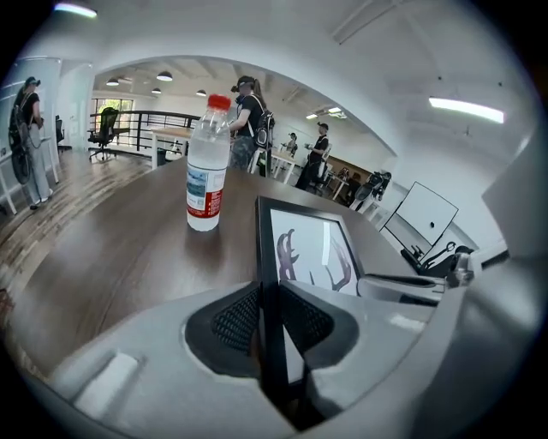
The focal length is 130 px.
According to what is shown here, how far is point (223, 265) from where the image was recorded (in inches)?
7.78

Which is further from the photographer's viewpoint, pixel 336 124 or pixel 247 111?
pixel 336 124

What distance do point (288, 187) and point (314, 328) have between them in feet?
2.09

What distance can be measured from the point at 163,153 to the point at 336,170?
196.09 inches

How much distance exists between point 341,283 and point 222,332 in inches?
5.44

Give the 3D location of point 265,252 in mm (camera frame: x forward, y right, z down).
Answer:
(125, -5, 34)

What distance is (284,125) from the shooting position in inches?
172.41

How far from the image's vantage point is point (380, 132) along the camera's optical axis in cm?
207.9

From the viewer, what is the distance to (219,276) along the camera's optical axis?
18.0 cm

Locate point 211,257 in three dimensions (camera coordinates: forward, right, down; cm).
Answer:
(20.0, -10.0, 6.7)

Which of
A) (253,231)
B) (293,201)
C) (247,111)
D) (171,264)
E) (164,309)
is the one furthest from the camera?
(247,111)

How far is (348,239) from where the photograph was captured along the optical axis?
0.17 metres

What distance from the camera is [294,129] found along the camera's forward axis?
445.6cm

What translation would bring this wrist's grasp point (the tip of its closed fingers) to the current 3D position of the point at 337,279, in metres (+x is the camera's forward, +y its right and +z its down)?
(0.027, 0.072, 0.021)

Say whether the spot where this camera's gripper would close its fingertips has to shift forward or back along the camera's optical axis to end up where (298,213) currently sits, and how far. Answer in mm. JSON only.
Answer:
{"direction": "forward", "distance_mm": 50}

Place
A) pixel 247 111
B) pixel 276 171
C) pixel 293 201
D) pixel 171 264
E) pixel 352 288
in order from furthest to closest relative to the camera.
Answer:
1. pixel 276 171
2. pixel 247 111
3. pixel 293 201
4. pixel 171 264
5. pixel 352 288

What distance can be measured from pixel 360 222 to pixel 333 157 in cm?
476.8

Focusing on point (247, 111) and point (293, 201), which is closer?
point (293, 201)

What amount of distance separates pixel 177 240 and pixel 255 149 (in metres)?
1.44

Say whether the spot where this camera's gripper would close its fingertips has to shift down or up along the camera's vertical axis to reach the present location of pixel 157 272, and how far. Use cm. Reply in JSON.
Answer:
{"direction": "down", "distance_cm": 2.5}

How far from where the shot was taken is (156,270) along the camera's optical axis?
14.3 cm

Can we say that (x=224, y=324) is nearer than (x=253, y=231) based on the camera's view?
Yes

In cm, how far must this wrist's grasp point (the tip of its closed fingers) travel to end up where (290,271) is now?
2.0

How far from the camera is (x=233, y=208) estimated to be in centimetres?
33.4

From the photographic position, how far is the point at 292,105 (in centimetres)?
393.9

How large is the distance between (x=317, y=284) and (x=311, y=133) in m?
5.83

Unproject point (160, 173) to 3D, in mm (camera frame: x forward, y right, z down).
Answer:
(341, -366, -146)
